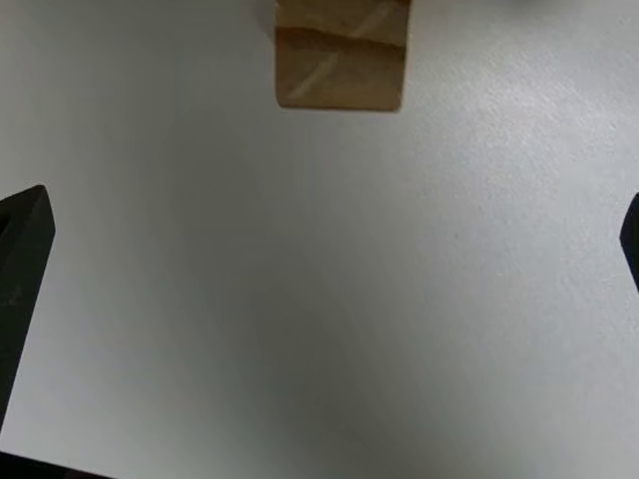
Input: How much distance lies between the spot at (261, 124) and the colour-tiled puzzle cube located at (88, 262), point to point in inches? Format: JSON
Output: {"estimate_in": null}
Input: Locate the cube and estimate the distance from the camera (inches). Format: JSON
Output: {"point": [343, 32], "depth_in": 5.3}
